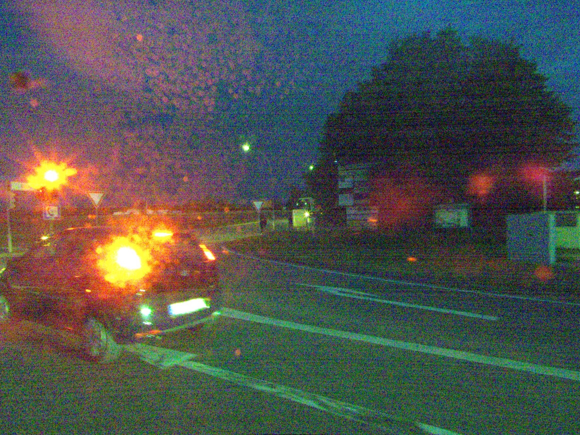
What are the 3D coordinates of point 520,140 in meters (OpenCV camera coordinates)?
(11.58, -3.72, 17.93)

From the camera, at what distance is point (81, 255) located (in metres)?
4.62

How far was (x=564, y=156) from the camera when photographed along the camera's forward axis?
1879 centimetres

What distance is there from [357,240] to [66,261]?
712 inches

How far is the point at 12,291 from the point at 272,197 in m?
26.8

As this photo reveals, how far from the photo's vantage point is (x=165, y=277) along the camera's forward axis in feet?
13.2

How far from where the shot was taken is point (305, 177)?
29873 millimetres

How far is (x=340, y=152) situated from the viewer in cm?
2890

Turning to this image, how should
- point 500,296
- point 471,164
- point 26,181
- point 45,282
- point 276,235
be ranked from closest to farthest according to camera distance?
point 45,282 < point 500,296 < point 26,181 < point 471,164 < point 276,235

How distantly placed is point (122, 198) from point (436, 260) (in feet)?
44.8

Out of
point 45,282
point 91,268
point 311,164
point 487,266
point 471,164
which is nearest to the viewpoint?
point 91,268

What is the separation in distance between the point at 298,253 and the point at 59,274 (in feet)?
38.6

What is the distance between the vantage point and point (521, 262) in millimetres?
12483

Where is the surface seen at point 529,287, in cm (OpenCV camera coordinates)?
(532, 150, 788)

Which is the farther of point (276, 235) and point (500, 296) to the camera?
point (276, 235)

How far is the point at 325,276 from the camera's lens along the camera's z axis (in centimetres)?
1038

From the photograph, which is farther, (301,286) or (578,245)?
(578,245)

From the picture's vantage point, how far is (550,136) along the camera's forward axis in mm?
17662

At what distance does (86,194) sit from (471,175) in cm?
2004

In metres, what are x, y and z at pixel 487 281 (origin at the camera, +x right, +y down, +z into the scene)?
(4.78, 1.50, 8.59)

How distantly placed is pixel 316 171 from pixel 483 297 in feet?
76.8

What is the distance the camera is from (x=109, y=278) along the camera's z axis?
3.84m
